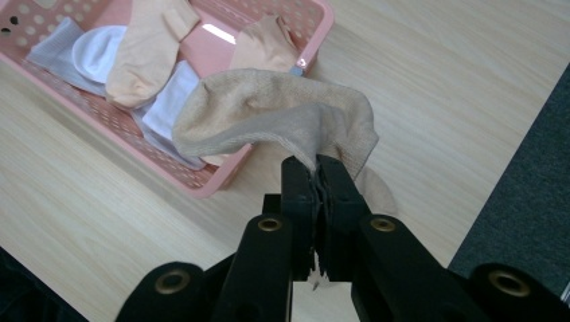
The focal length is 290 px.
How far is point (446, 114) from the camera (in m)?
0.323
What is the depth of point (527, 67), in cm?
32.5
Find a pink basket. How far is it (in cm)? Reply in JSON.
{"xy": [30, 16], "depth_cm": 31.2}
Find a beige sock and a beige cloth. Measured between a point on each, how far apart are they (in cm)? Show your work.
Beige sock: pixel (164, 19), depth ≈ 35.9 cm
Beige cloth: pixel (266, 50), depth ≈ 33.9 cm
Difference across the image ≈ 13.6 cm
Depth difference = 35.9 - 33.9 = 2.0 cm
Straight-line distance = sqrt(difference across the image^2 + depth difference^2) = sqrt(13.6^2 + 2.0^2) = 13.7 cm
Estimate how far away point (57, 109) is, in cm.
35.8
